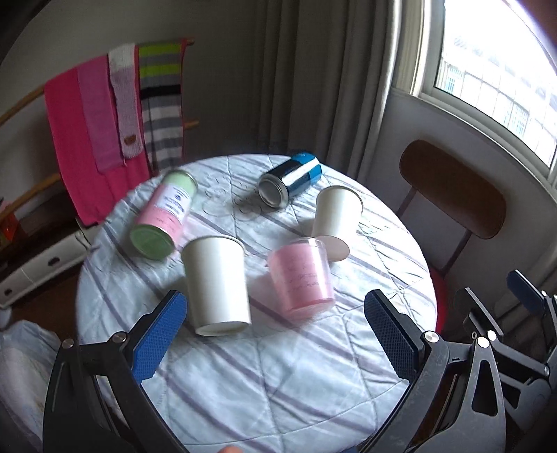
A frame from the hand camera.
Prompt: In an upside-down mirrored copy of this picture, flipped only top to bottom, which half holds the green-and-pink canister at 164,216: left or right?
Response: left

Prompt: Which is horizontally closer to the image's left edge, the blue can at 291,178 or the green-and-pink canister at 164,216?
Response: the green-and-pink canister

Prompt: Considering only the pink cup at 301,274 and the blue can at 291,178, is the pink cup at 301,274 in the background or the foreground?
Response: the foreground

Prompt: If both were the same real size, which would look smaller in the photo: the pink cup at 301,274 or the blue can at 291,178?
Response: the blue can

